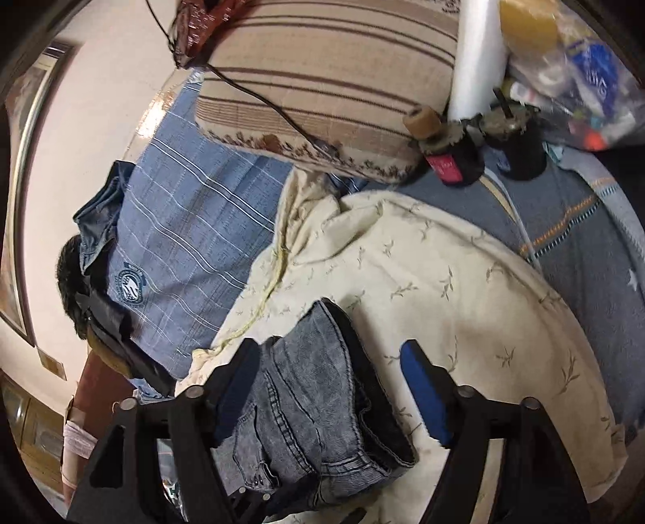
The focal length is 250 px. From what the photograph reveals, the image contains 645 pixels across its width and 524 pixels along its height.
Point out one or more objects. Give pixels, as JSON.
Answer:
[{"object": "pants", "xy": [315, 403]}]

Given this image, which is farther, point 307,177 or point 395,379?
point 307,177

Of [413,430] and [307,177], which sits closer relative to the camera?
[413,430]

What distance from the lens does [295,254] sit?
43.3cm

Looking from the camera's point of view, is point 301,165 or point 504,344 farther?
point 301,165

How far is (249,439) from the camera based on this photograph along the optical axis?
182 mm

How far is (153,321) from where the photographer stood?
59.4cm

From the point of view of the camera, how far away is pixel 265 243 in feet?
1.575

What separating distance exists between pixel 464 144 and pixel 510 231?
9.5cm

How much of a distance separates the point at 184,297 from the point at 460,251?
0.604 meters

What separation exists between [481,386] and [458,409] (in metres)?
0.084

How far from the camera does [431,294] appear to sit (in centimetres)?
18.5

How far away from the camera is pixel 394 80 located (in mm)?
187

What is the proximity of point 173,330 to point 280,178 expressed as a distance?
511 mm

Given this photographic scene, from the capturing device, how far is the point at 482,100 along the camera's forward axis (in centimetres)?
16.7

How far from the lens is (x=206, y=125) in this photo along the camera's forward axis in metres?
0.247

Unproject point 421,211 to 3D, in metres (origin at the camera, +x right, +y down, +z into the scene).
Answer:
(0.090, -0.061, 0.218)

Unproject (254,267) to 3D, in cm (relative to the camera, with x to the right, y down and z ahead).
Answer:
(-14.8, -1.7, 49.4)
